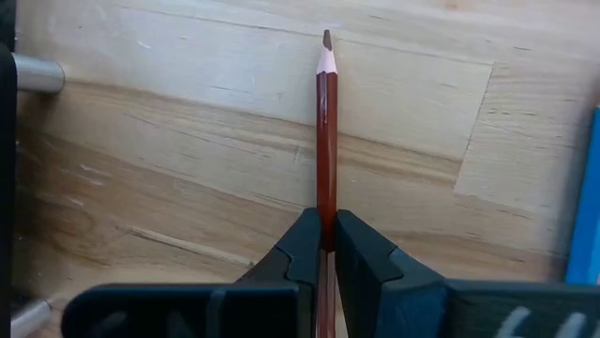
true distance point (x=571, y=213) to point (x=494, y=24) (metres) ... 0.064
depth reading for point (x=494, y=24) (metres) ... 0.091
depth of point (x=350, y=137) (metres) ... 0.105
point (x=277, y=25) to point (x=546, y=48) dist (metres) ... 0.083
distance between point (x=243, y=149) and point (x=350, y=137) (metres) ... 0.039
point (x=243, y=149) observed depth (metres) ... 0.112
